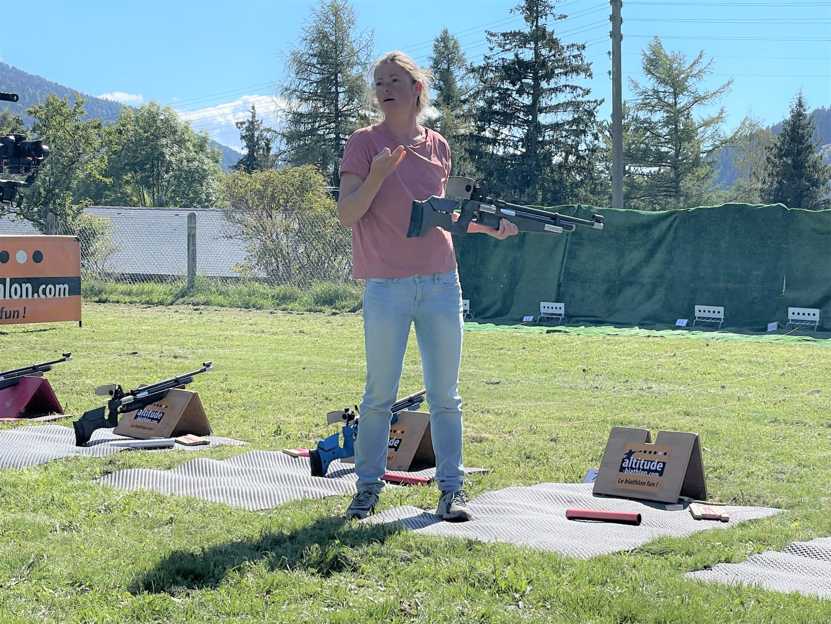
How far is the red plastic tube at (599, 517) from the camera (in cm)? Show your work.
Edge pixels: (565, 513), (641, 519)
Actual size: about 37.0 cm
Size in pixels = sqrt((641 - 565)^2 + (519 - 513)^2) = 76 px
Focal length: about 830 px
Distance = focal length * actual size / size in pixels = 830 * 37.0 / 76 = 404.1 cm
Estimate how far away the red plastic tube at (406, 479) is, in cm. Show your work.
Edge pixels: (382, 476), (430, 482)
Actual size: about 27.5 cm
Size in pixels = sqrt((430 - 382)^2 + (482 - 476)^2) = 48 px
Distance = focal length * actual size / size in pixels = 830 * 27.5 / 48 = 475.5 cm
